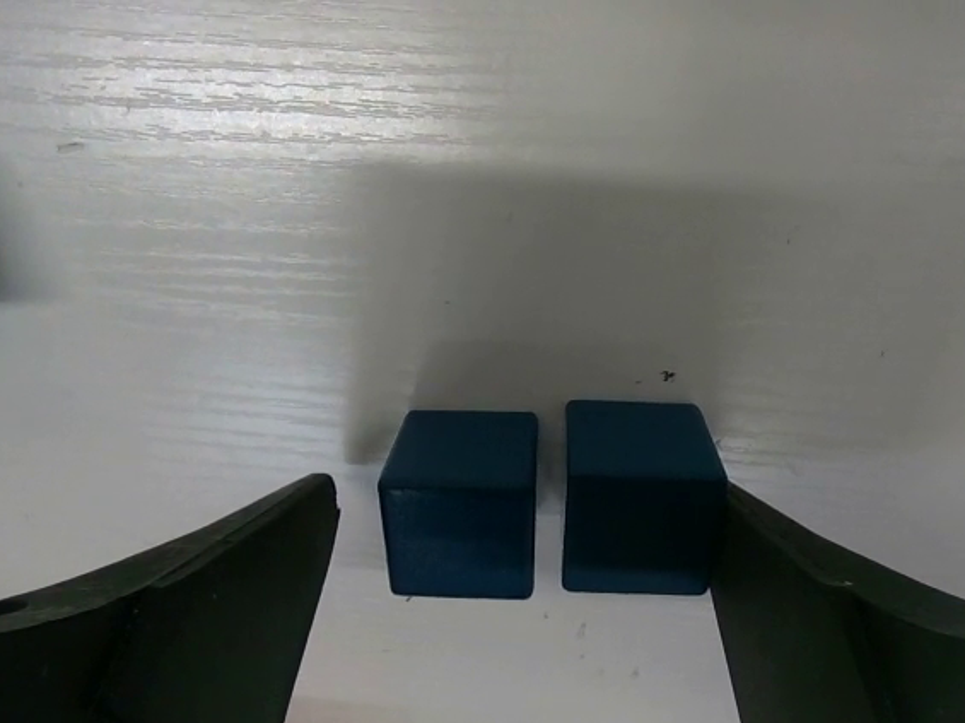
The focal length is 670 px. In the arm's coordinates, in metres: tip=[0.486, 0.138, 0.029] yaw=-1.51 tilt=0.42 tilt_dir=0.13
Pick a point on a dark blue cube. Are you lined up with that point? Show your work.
Dark blue cube: at (460, 477)
Going straight down, the gripper lands at: (515, 491)
Offset right in the image ~ -0.009 m
Offset up in the image ~ 0.015 m
Image right, in the arm's axes = (cos(yaw), sin(yaw)) = (cos(-1.51), sin(-1.51)) = (0.061, -0.998)
Image up, in the arm's axes = (-sin(yaw), cos(yaw)) = (0.998, 0.061)
Move = offset right * image right + offset up * image up = -0.009 * (0.061, -0.998) + 0.015 * (0.998, 0.061) = (0.014, 0.010) m
Target = tip + move = (0.486, 0.138) + (0.014, 0.010) = (0.500, 0.148) m
Length of the move = sqrt(0.014**2 + 0.010**2) = 0.017 m
Lined up (within 0.02 m)? 0.017 < 0.02, so yes
